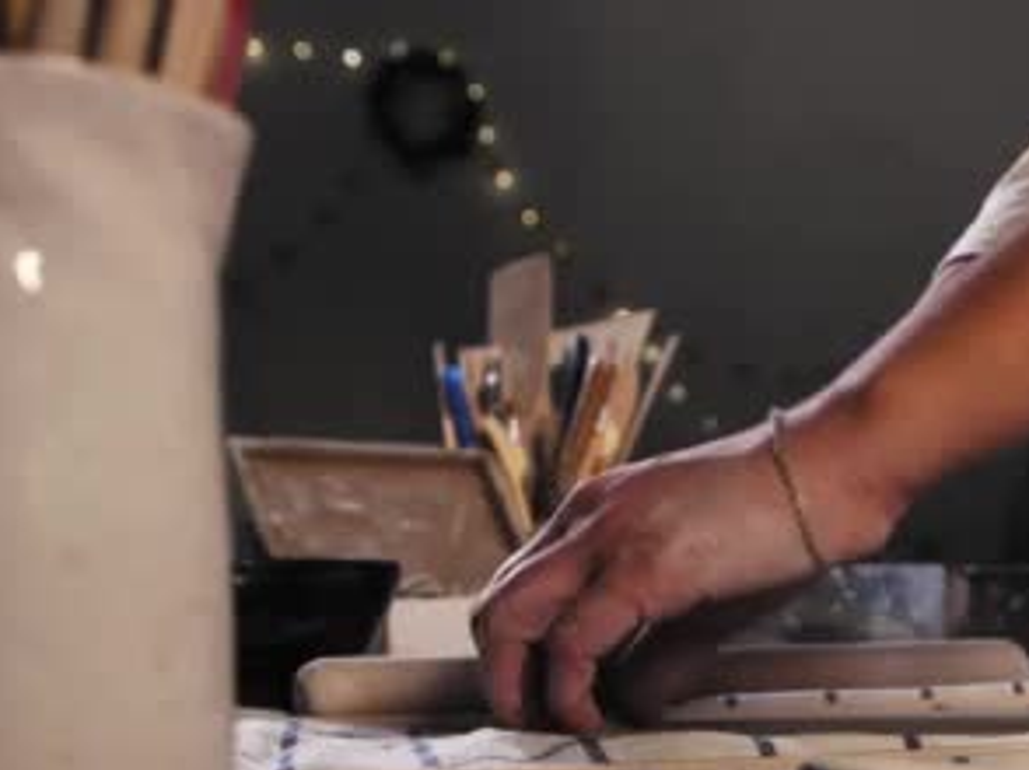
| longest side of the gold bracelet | 0.062 meters. |
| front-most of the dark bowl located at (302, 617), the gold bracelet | The gold bracelet. |
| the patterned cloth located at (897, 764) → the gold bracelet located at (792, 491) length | 0.175 meters. |
